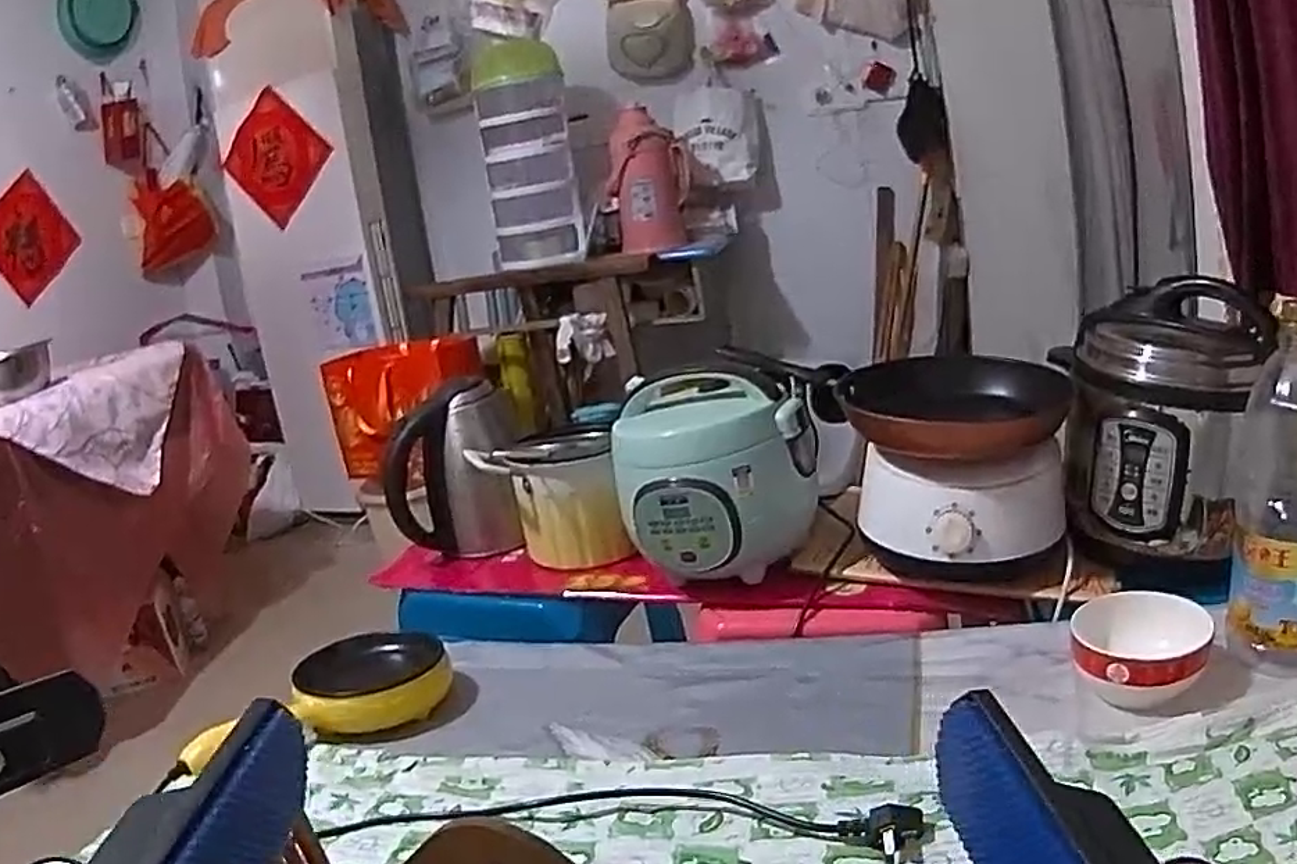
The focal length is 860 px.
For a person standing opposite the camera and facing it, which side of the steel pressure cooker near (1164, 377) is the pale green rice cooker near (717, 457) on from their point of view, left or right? right
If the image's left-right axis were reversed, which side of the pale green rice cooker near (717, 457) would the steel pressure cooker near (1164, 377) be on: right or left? left
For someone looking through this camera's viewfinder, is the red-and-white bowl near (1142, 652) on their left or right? right
